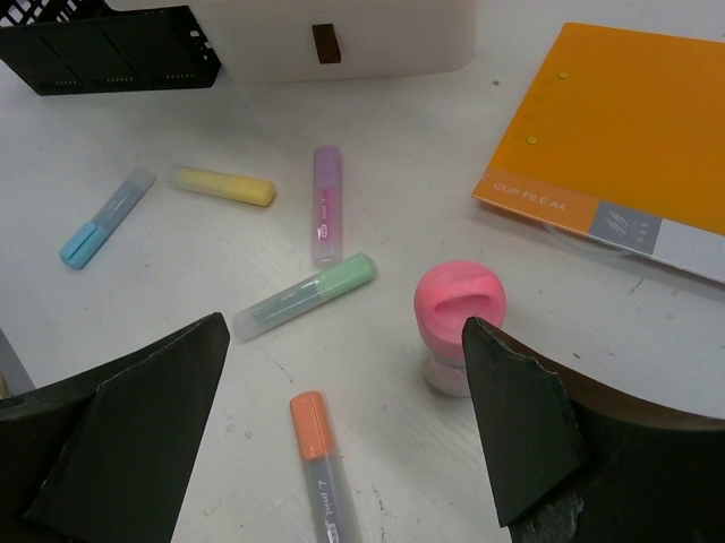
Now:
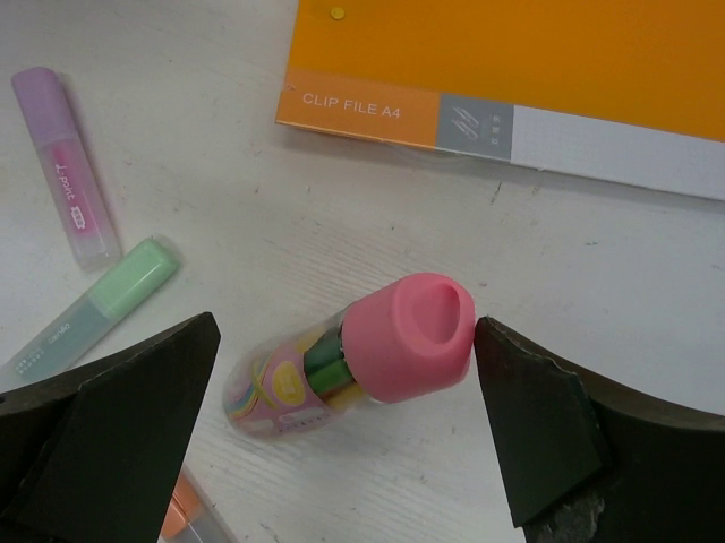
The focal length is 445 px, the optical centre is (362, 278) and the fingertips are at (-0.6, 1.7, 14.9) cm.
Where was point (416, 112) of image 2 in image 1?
[577, 209]
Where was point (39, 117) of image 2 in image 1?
[322, 171]
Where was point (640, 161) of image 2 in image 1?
out of view
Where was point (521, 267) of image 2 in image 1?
[651, 349]
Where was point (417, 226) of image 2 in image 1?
[561, 295]
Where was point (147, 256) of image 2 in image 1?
[359, 263]
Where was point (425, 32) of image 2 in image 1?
[596, 160]
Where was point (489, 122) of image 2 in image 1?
[638, 226]
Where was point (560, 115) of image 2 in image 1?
[705, 233]
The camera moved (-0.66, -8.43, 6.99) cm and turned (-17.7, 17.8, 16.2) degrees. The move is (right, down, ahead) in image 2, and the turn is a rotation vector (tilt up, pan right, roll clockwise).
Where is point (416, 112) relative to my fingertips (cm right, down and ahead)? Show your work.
Match in image 1: (577, 209)
Lens distortion: small
Without the rotation = (577, 209) rotated by (17.7, -17.8, -16.2) degrees = (393, 29)
Parallax in y = 29 - 112 = -83 px
Pixels from centre = 29 - 278 = -249 px
Depth = (focal length * move down - pixels from centre * move ahead) / parallax = (445 * (-8.43) - (-249) * 6.99) / (-83) = (-3751.35 - (-1740.51)) / (-83) = -2010.84 / (-83) = 24.2 cm
Right of the camera = (x - centre x) * depth / focal length = (416 - 362) * 24.2 / 445 = 2.9 cm
Down from the camera = (y - centre y) * depth / focal length = (112 - 278) * 24.2 / 445 = -9.0 cm
From the fingertips = (right, down, depth) - fingertips = (2.9, -9.0, 24.2) - (-0.6, 1.7, 14.9) = (3.5, -10.7, 9.3) cm
Between the fingers? no
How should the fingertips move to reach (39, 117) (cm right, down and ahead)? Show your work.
Match in image 1: (322, 171)
Lens distortion: small
Without the rotation = (322, 171) rotated by (17.7, -17.8, -16.2) degrees = (98, 32)
Parallax in y = 32 - 117 = -85 px
Pixels from centre = 32 - 278 = -246 px
Depth = (focal length * move down - pixels from centre * move ahead) / parallax = (445 * (-8.43) - (-246) * 6.99) / (-85) = (-3751.35 - (-1719.54)) / (-85) = -2031.81 / (-85) = 23.9 cm
Right of the camera ~ -17.7 cm
Down from the camera ~ -8.8 cm
From the fingertips = (right, down, depth) - fingertips = (-17.7, -8.8, 23.9) - (-0.6, 1.7, 14.9) = (-17.1, -10.5, 9.0) cm
Between the fingers? no
